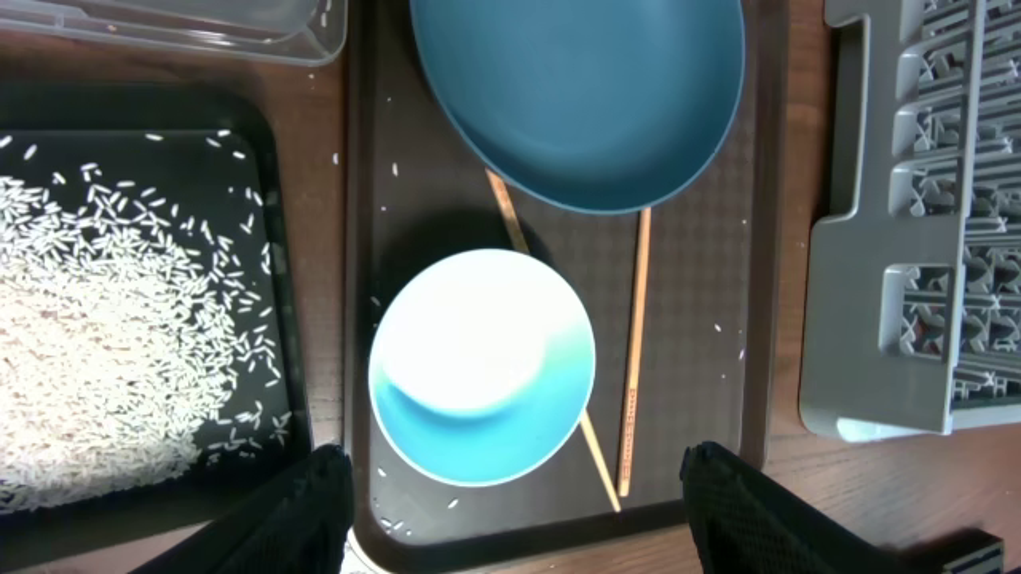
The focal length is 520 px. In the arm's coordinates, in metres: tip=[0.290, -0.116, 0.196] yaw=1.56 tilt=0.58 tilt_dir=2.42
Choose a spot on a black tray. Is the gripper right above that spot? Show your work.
Black tray: at (544, 512)
Spot straight below the gripper: (374, 348)
Error right in the image ≈ 0.110 m
Error up in the image ≈ -0.115 m
Image right, in the arm's axes = (cos(yaw), sin(yaw)) = (cos(1.56), sin(1.56)) = (0.011, 1.000)
Image up, in the arm's axes = (-sin(yaw), cos(yaw)) = (-1.000, 0.011)
Move = error right × image right + error up × image up = 0.110 × (0.011, 1.000) + (-0.115) × (-1.000, 0.011) = (0.116, 0.109) m
Goal = tip + move = (0.290, -0.116) + (0.116, 0.109) = (0.406, -0.007) m
Length of the move = √(0.116² + 0.109²) = 0.159 m
Lined up (within 0.02 m)? 0.159 ≥ 0.02, so no
